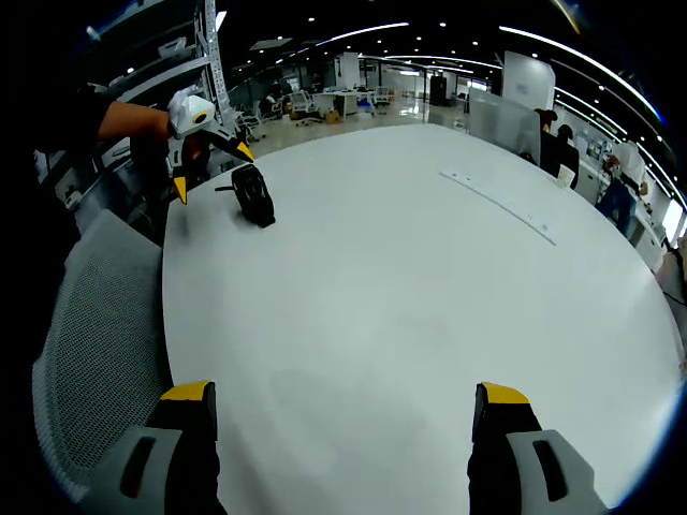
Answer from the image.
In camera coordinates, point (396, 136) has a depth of 0.583 metres.
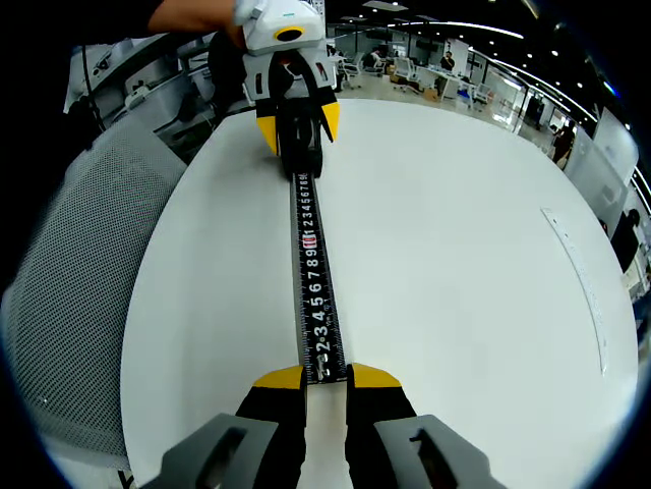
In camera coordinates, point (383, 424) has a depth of 0.054 metres.
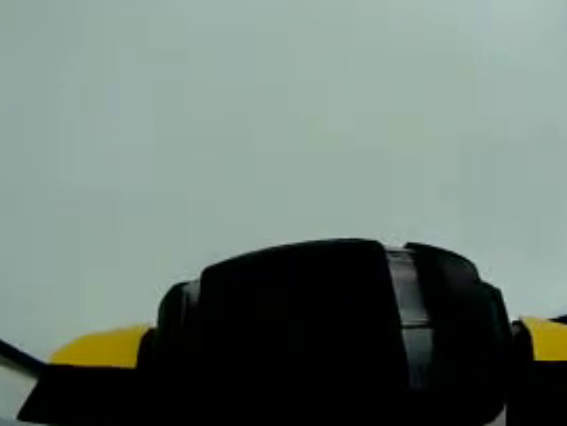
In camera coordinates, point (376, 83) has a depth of 0.249 metres.
